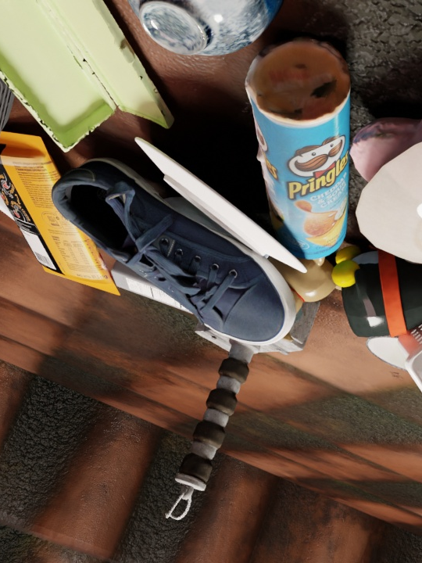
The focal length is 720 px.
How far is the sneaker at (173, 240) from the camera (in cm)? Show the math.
Edge pixels: (67, 172), (289, 333)
Physical size parallel to the image plane ≈ 28.6 cm
Size in pixels = √((289 − 67)² + (333 − 172)²) = 274 px
Distance from the camera = focal length × physical size ÷ size in pixels = 720 × 28.6 ÷ 274 = 75.2 cm
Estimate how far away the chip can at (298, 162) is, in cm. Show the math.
Edge pixels: (299, 39), (299, 258)
Physical size parallel to the image plane ≈ 18.4 cm
Size in pixels = 258 − 39 = 219 px
Distance from the camera = focal length × physical size ÷ size in pixels = 720 × 18.4 ÷ 219 = 60.5 cm
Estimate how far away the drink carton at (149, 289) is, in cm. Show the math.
Edge pixels: (113, 263), (190, 313)
Physical size parallel to the image plane ≈ 13.3 cm
Size in pixels = √((190 − 113)² + (313 − 263)²) = 92 px
Distance from the camera = focal length × physical size ÷ size in pixels = 720 × 13.3 ÷ 92 = 104.1 cm
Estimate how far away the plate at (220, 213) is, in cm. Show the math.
Edge pixels: (134, 140), (306, 272)
Physical size parallel to the image plane ≈ 21.3 cm
Size in pixels = √((306 − 134)² + (272 − 140)²) = 217 px
Distance from the camera = focal length × physical size ÷ size in pixels = 720 × 21.3 ÷ 217 = 70.7 cm
